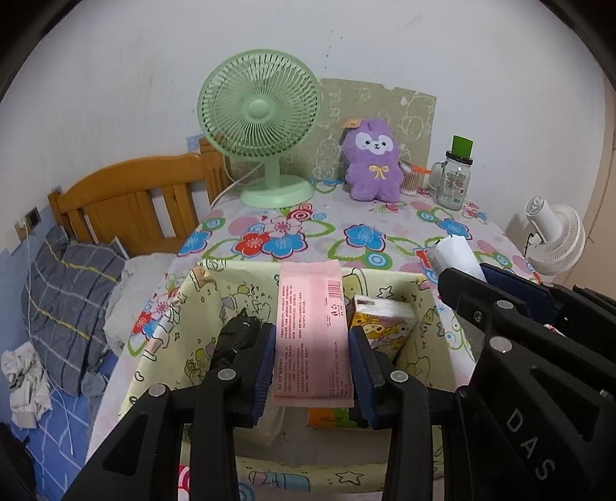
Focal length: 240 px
So how far is pixel (x=155, y=278) from the green lid at (x=462, y=147)? No need to be exact. Say it as you would aloud. Write "absent" for anything that's not in the picture.

Seventy-five centimetres.

Locate the flat pink packet with one point. Write "absent" for anything that's not in the picture.

(x=310, y=308)

For this image, determine the depth of pixel (x=239, y=422). No need to be exact. Say it as you would aloud.

Six centimetres.

Point to the purple plush toy. Write "absent" for anything that's not in the picture.

(x=371, y=166)

Determine the distance from pixel (x=460, y=98) to pixel (x=361, y=157). No need to be exact. Say it as you would aloud.

Thirty-eight centimetres.

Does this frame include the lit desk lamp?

No.

